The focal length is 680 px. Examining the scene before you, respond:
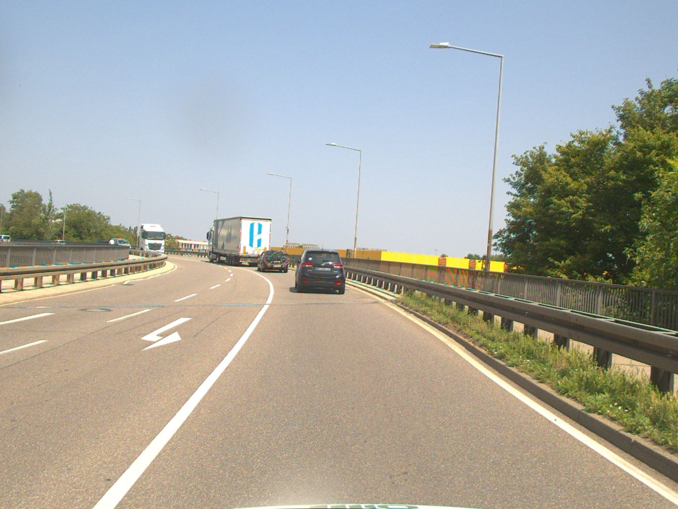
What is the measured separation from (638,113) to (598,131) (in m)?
1.96

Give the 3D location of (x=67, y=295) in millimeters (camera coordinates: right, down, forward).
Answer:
(-8359, 1180, 20902)

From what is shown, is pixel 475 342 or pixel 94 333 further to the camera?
pixel 94 333

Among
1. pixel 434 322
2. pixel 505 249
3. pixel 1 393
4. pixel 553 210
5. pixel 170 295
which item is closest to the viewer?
pixel 1 393

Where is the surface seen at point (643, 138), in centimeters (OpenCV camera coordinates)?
(875, -317, 1983)

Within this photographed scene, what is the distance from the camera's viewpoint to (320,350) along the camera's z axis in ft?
35.5

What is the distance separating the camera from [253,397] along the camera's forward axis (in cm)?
732

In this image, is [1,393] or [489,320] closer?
[1,393]

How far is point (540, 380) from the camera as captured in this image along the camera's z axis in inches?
311

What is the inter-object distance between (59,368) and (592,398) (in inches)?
248

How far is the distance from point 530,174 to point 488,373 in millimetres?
17542

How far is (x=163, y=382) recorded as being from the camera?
802 centimetres

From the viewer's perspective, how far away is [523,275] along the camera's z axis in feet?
75.1

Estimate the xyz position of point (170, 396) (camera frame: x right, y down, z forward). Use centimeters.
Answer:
(-177, 143, 719)

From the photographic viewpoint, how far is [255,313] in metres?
16.8

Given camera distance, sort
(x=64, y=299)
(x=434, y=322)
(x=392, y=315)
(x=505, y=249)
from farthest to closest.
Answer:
(x=505, y=249), (x=64, y=299), (x=392, y=315), (x=434, y=322)

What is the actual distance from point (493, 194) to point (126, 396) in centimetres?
1956

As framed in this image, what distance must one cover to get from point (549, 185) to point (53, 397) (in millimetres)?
17916

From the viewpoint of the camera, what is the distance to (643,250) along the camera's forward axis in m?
14.5

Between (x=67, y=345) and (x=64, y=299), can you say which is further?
(x=64, y=299)

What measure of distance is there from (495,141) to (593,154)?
3693mm

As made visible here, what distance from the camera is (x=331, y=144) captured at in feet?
160

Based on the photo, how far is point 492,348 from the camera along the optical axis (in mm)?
10209
